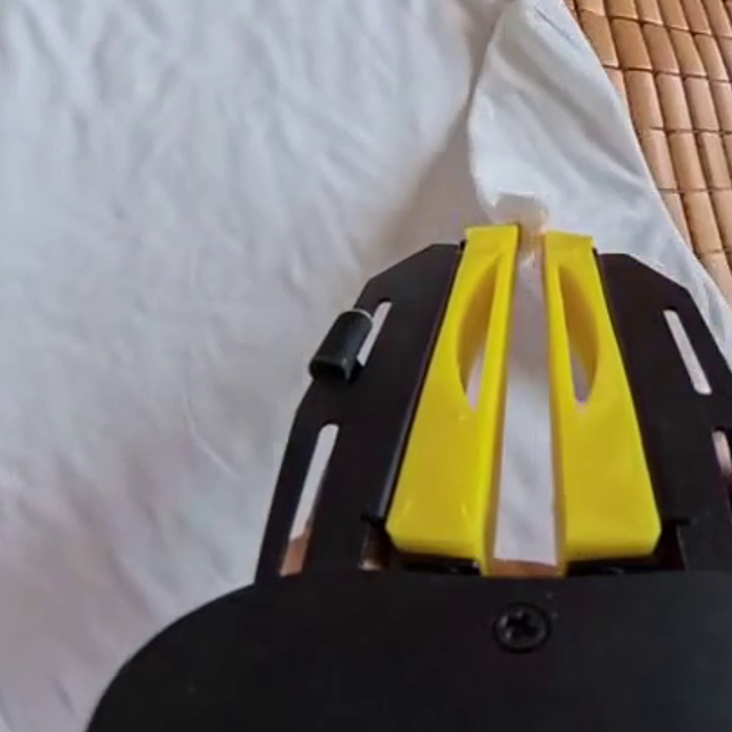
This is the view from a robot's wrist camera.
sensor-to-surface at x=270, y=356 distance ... 22.2 centimeters
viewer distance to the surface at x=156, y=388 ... 21.7 centimeters
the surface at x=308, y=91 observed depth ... 22.7 centimeters
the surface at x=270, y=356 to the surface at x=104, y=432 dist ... 8.0 centimeters
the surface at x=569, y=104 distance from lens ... 23.6 centimeters
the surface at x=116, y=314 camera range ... 21.6 centimeters
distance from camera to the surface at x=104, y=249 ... 21.6 centimeters
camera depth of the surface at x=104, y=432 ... 21.4 centimeters
